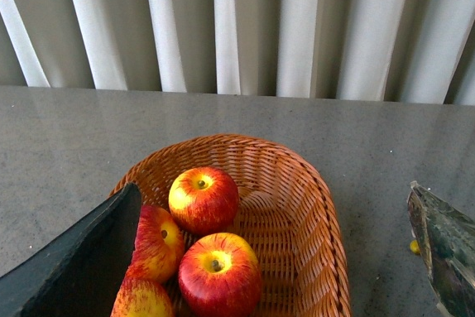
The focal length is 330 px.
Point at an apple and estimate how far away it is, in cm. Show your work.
Pixel: (220, 277)
Endpoints: (178, 276), (261, 276)
Span in the image = 261 - 178 = 83 px
Physical span: about 6.7 cm
Distance from the camera = focal length * physical span / span in the image = 330 * 6.7 / 83 = 26.6 cm
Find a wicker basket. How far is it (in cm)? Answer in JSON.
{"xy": [286, 219], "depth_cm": 38.7}
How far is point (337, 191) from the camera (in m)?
0.45
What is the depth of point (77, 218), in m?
0.41
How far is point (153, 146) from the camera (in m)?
0.55
